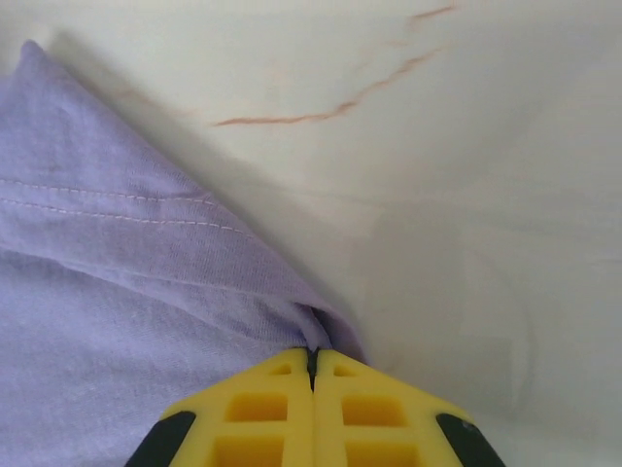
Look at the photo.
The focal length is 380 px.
Need to know the nearer one: the spot at pixel (104, 75) or the spot at pixel (572, 33). Answer: the spot at pixel (572, 33)
The spot at pixel (160, 355) is less than 0.2 m from camera, true? Answer yes or no. Answer: yes
Judge whether the spot at pixel (281, 67) lies more than 0.08 m away from the camera. Answer yes or no. Answer: yes
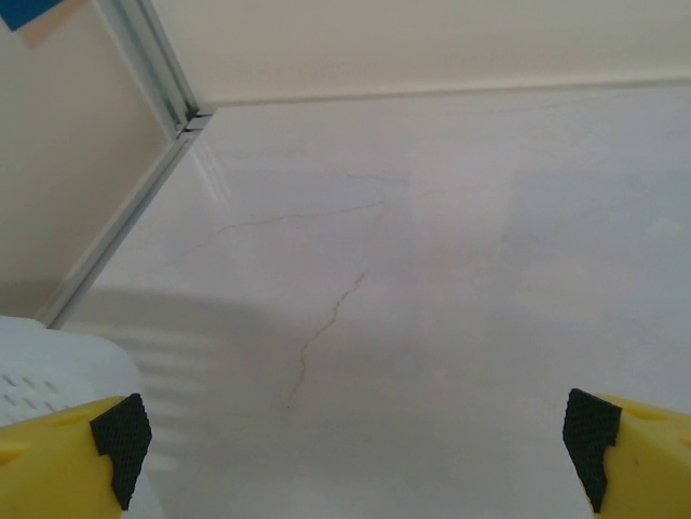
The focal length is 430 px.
Need to know the nearer one: the spot at pixel (478, 151) or the spot at pixel (642, 242). Answer: the spot at pixel (642, 242)
The spot at pixel (632, 421) is less than 0.03 m from camera, true? Answer yes or no. Answer: no
Judge whether the spot at pixel (81, 387) lies more than 0.084 m away from the camera. Answer yes or no. Answer: yes
